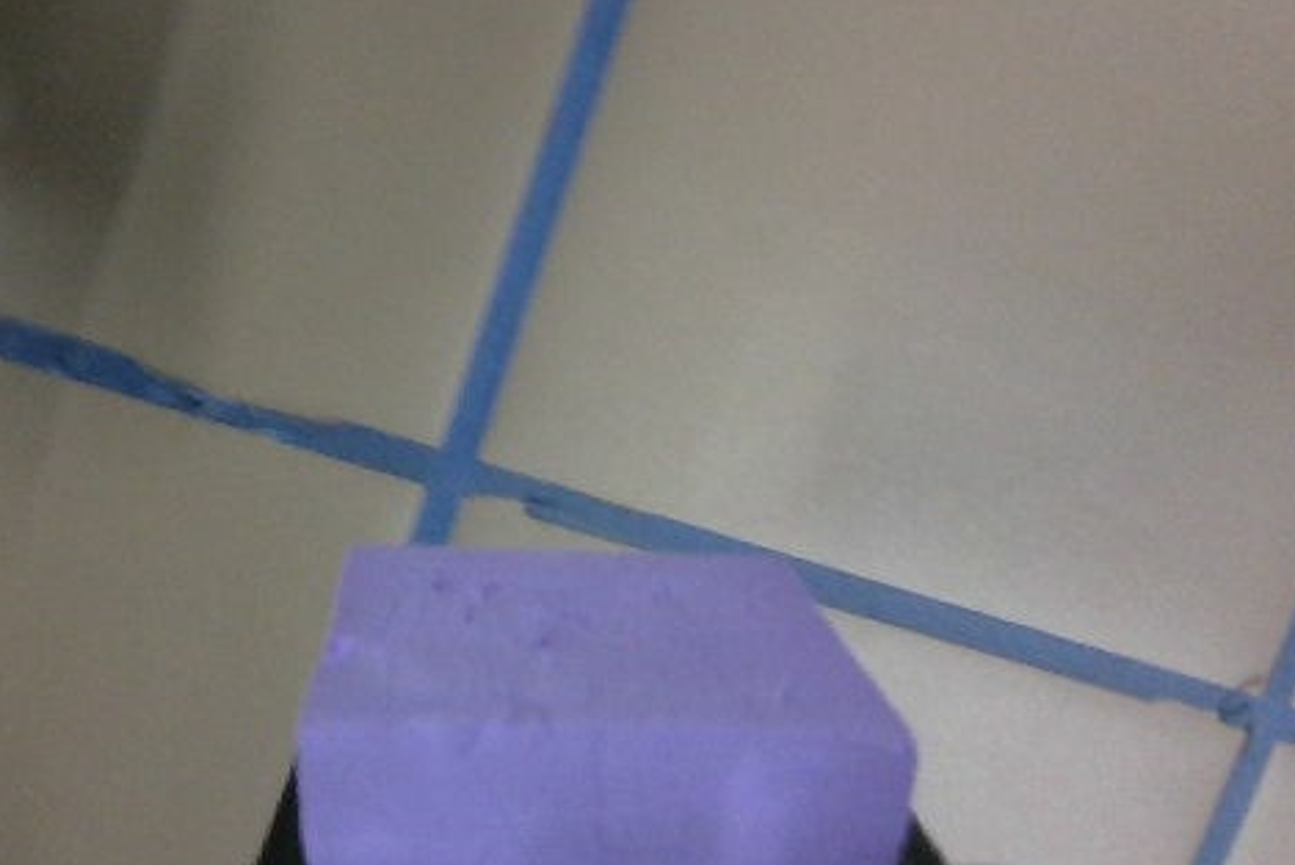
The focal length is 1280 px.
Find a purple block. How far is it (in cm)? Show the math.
Position in the image: (600, 777)
Edges: (299, 776), (912, 776)
Size in pixels = 912 - 299 = 613 px
Physical size ≈ 5.9 cm
Depth = focal length * physical size / size in pixels = 1280 * 5.9 / 613 = 12.3 cm
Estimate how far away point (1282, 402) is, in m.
0.337
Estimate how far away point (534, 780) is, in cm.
12.4
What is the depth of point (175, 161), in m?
0.296
